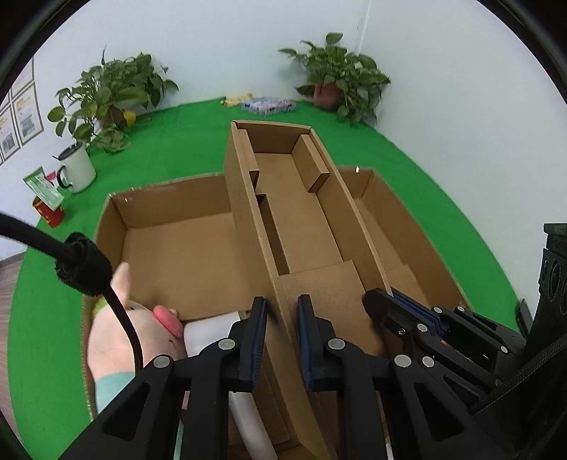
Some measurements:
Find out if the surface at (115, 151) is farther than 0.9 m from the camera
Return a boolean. False
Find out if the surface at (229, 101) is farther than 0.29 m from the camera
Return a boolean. True
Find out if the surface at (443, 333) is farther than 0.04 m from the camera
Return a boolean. True
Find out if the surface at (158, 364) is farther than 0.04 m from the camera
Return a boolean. True
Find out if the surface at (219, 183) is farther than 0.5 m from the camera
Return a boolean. False
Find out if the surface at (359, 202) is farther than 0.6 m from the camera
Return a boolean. False
